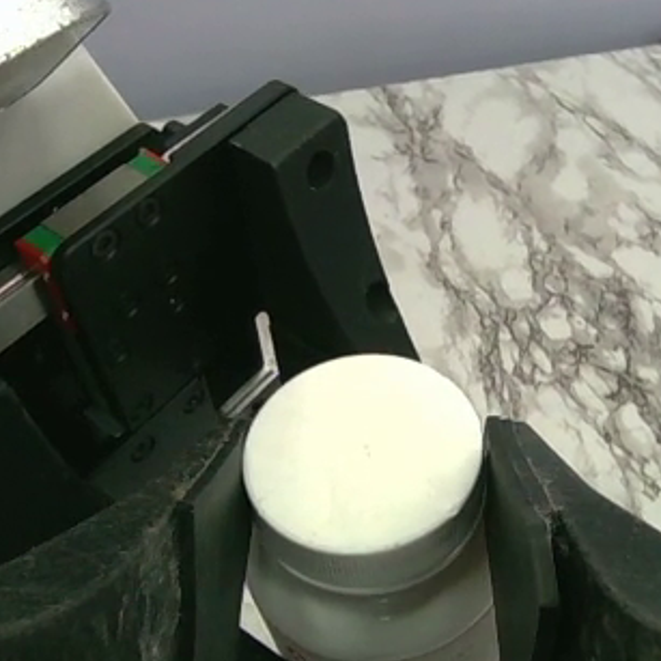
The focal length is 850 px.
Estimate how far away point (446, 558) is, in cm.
13.2
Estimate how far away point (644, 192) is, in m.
0.681
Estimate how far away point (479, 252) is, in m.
0.617
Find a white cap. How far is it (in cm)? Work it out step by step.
Position in the image: (364, 448)
Opposite edges: (362, 356), (362, 588)
Size in pixels = 588 - 356 = 232 px
Physical size: about 3.9 cm
Distance = focal length * physical size / size in pixels = 850 * 3.9 / 232 = 14.3 cm
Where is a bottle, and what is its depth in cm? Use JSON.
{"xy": [369, 575], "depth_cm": 12.6}
